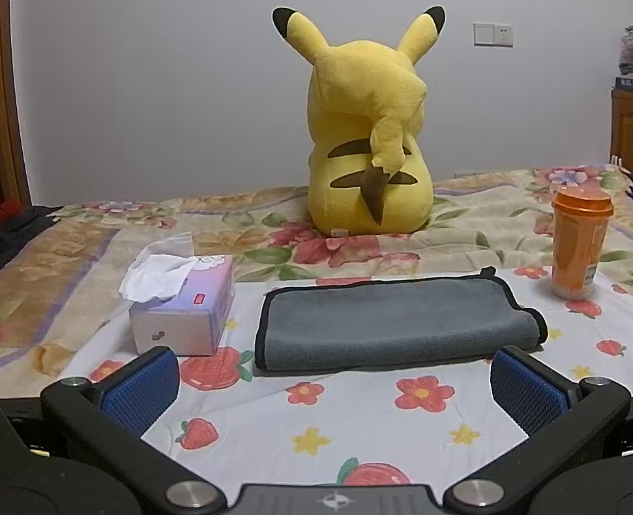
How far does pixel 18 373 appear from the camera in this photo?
1.514ft

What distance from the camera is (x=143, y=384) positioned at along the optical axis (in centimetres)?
11.3

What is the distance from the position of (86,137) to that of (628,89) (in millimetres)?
2243

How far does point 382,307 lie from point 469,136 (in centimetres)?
147.4

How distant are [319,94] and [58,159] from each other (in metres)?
1.446

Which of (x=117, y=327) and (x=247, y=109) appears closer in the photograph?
(x=117, y=327)

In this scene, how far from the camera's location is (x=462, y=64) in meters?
1.718

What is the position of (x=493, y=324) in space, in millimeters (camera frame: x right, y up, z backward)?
(184, -71, -483)

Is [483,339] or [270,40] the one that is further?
[270,40]

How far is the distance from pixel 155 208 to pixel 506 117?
1.424m

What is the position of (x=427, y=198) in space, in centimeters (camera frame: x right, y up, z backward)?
(20.4, 10.8, -87.2)

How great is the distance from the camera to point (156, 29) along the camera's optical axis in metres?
1.623

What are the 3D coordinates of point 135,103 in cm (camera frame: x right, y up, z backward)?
(-70.8, 58.8, -172.4)

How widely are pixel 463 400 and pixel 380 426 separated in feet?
0.265

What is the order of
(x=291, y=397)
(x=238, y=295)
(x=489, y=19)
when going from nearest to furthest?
(x=291, y=397) < (x=238, y=295) < (x=489, y=19)

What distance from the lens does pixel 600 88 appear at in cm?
173.6

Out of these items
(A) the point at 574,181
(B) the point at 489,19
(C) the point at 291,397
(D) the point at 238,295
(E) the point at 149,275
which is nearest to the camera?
(C) the point at 291,397

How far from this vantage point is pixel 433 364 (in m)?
0.459

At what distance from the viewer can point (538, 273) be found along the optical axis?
2.103 feet

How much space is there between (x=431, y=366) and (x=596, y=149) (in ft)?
6.142

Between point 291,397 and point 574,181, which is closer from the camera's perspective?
point 291,397

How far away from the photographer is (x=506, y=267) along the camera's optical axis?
0.706m

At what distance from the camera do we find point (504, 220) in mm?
901
